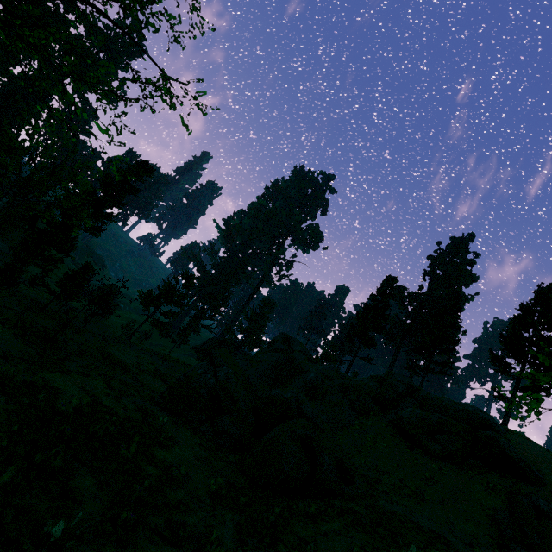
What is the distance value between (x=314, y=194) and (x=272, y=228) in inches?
655

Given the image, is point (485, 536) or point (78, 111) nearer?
point (78, 111)

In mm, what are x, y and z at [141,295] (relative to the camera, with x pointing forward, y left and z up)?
(33344, 16307, -2344)

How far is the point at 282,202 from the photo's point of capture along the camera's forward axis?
236ft

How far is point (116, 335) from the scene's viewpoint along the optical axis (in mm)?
45250

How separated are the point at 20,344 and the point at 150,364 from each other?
13.9 meters

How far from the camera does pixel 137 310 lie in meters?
66.8

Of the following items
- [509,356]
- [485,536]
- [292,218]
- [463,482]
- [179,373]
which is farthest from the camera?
[292,218]

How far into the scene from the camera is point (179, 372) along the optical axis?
3241 centimetres

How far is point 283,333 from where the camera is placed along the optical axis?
1489 inches

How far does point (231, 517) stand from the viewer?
9.38 meters

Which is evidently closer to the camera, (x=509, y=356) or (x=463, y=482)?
(x=463, y=482)

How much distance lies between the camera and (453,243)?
193 ft

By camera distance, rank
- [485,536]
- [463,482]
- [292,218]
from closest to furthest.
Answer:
[485,536], [463,482], [292,218]

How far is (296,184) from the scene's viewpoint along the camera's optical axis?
7300cm

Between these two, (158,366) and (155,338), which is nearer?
(158,366)

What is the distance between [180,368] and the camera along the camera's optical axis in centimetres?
3309

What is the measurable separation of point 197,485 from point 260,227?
6403cm

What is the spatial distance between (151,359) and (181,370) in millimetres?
3733

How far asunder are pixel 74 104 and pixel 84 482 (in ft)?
35.7

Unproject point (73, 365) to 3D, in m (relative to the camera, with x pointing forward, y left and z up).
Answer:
(16.33, 11.97, -5.28)

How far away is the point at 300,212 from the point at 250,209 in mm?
15502

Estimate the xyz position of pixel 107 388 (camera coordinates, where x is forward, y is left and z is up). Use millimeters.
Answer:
(14531, 8878, -5926)
